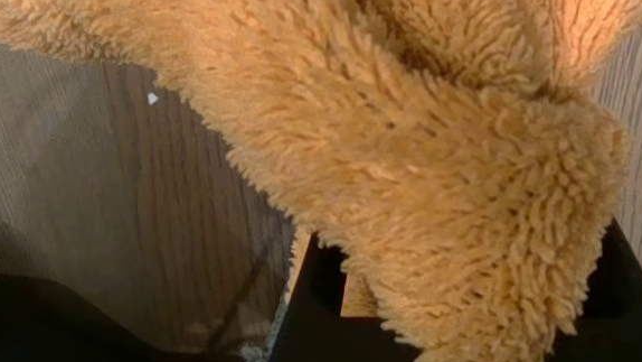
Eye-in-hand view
- What's the range from the camera to the spot at pixel (19, 99)? A rough figure will do. Reply in plain English.
- Around 19in.
- What's the depth of the spot at pixel (187, 252) in this frame? A rough figure will do. Reply in plain English.
- 21in or so.
- What's the distance to the spot at pixel (148, 209) from the camera position? A rough figure will do. Reply in plain English.
- Around 20in.
- How far away does the spot at pixel (169, 191) sit from the point where this was shot? A rough figure will do. Reply in plain English.
- The spot at pixel (169, 191) sits about 20in away.
- Depth estimate for the spot at pixel (103, 92), please. A rough figure will do. Reply in plain English.
- Looks like 19in.
- Quick one: depth of the spot at pixel (234, 253)? A rough figure will do. Reply in plain English.
- Depth: 21in.
